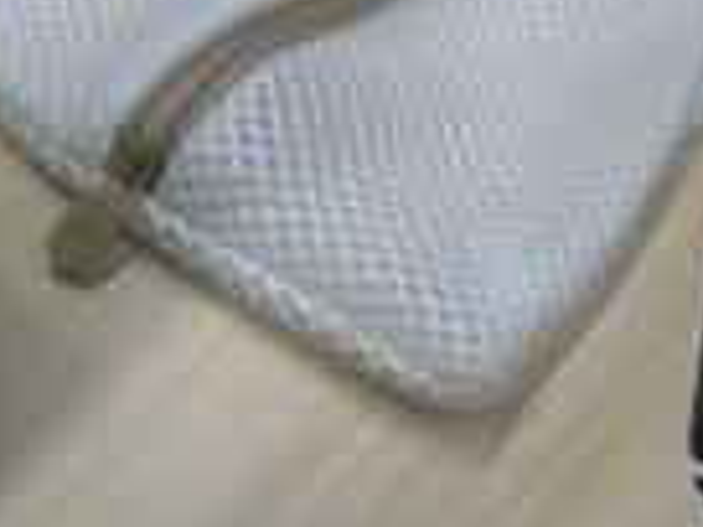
### What depth does the camera see the surface at column 566, row 472 at? Reply in plain English.
Around 19.5 cm.

### I want to know how far the surface at column 80, row 100 is from the camera. Reply in plain English.
I'd estimate 21.2 cm.

### How far back from the lens is the surface at column 69, row 498? Reply in plain English.
I'd say 18.1 cm.

### Tell me the distance from the viewpoint to the surface at column 18, row 457. Reply in plain English.
I'd estimate 18.3 cm.

### What depth does the camera see the surface at column 447, row 302 at? Reply in plain English.
Approximately 19.8 cm.

### Please give distance of the surface at column 18, row 457 from the surface at column 447, row 224. Reply in plain English.
Roughly 8.9 cm.

